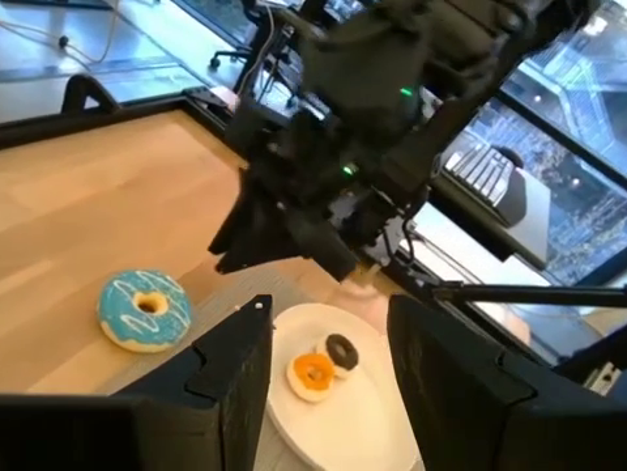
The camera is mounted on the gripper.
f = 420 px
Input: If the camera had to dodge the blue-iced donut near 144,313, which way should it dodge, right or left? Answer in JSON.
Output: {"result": "right"}
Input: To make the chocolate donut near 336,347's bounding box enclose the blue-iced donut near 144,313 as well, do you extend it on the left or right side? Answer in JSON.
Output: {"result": "left"}
